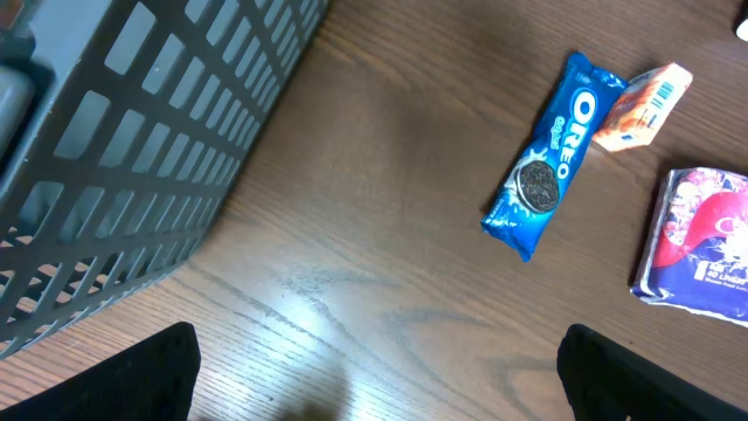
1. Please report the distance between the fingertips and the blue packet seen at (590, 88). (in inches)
The blue packet seen at (590, 88) is 14.0 in away.
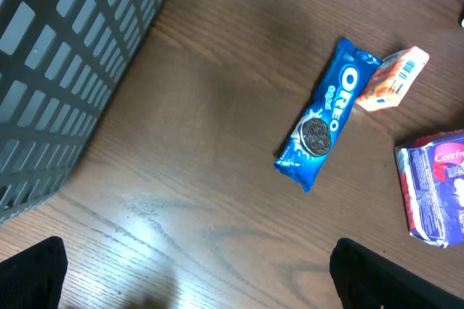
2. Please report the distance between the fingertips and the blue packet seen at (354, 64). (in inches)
The blue packet seen at (354, 64) is 14.2 in away.
